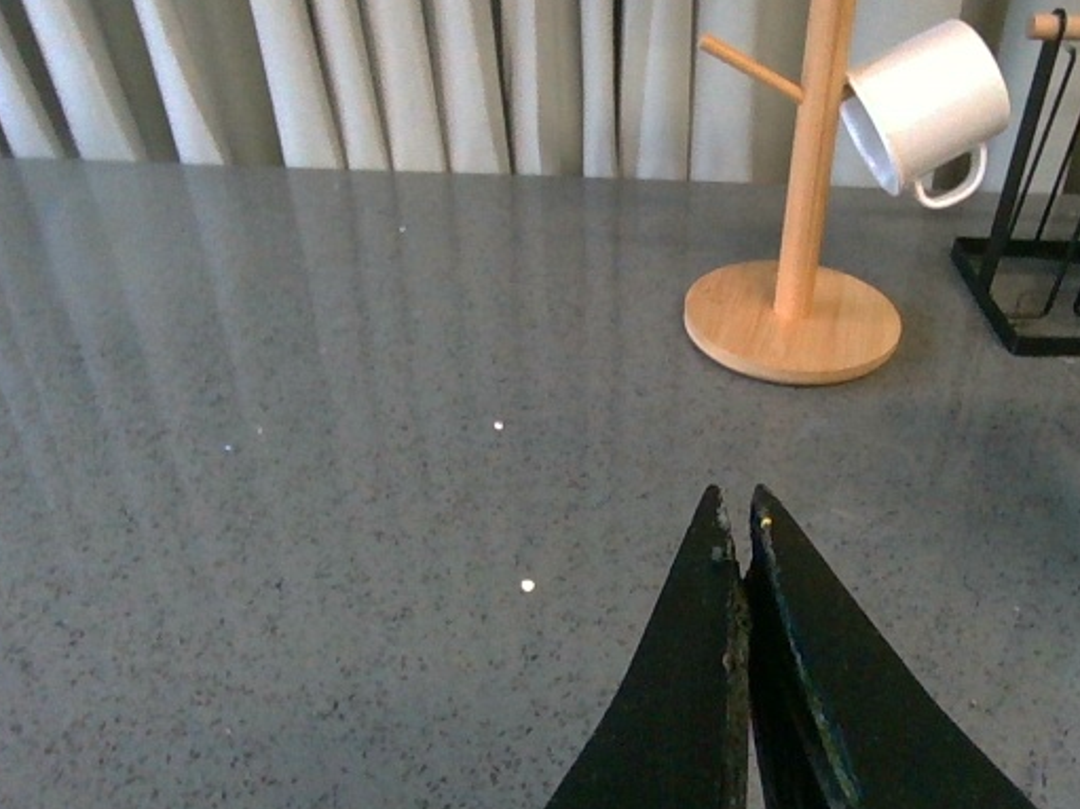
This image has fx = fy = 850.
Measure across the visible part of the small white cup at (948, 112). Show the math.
True size ≈ 8.7 cm
Opposite edges: (862, 158), (1004, 83)
Apparent size = √((1004 - 862)² + (158 - 83)²) = 161 px
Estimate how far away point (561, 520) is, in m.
0.364
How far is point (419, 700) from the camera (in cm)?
28.6
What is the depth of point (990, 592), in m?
0.337
